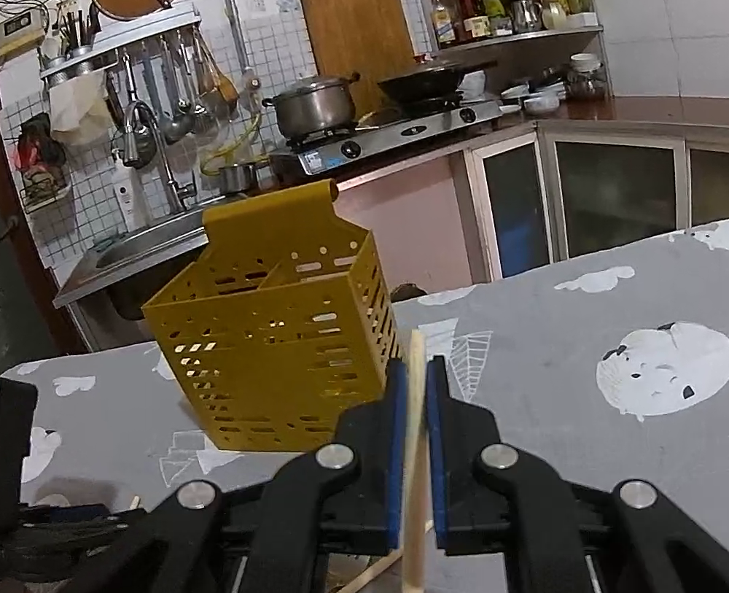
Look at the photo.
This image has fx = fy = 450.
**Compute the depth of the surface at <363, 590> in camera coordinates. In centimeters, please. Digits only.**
19.6

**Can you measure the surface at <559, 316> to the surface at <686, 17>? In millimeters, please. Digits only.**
1585

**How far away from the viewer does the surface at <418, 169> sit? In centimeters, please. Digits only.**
126.5

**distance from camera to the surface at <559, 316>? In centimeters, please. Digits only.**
35.1

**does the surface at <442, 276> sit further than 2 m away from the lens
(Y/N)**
N.

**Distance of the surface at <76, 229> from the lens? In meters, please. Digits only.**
1.341

